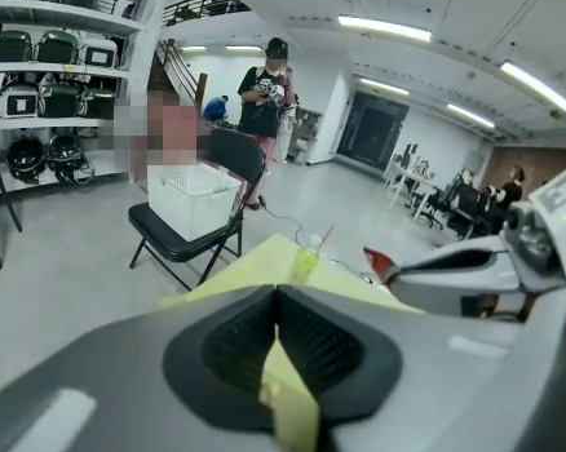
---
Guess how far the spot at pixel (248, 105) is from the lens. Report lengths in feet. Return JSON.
{"estimate_ft": 4.5}
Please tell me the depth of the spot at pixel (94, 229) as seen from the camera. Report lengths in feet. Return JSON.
{"estimate_ft": 3.2}
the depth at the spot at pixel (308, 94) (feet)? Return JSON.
{"estimate_ft": 12.6}
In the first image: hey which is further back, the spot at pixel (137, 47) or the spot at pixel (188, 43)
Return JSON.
{"estimate": "spot at pixel (188, 43)"}
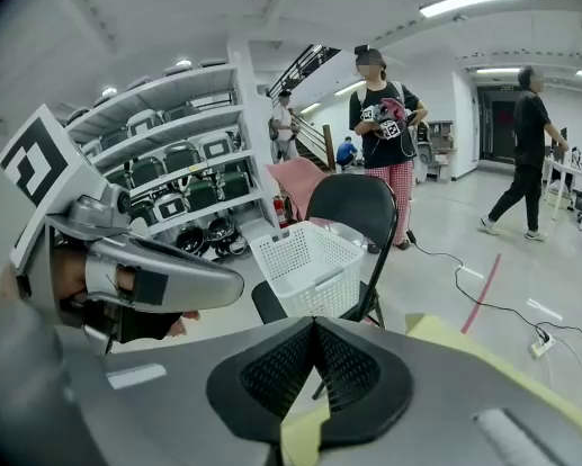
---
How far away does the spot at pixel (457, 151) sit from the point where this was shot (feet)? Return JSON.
{"estimate_ft": 7.4}
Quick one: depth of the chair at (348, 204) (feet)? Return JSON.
{"estimate_ft": 1.8}
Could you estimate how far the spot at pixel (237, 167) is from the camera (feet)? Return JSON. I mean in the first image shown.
{"estimate_ft": 2.7}
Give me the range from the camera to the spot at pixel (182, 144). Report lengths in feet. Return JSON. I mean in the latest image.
{"estimate_ft": 4.4}
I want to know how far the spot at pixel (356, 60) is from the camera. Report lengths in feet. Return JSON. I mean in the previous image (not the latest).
{"estimate_ft": 11.3}
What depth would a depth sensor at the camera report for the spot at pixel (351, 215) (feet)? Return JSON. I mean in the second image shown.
{"estimate_ft": 1.8}
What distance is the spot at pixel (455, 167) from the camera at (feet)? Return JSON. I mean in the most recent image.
{"estimate_ft": 7.8}
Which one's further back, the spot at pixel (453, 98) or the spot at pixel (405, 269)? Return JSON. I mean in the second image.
{"estimate": "spot at pixel (453, 98)"}
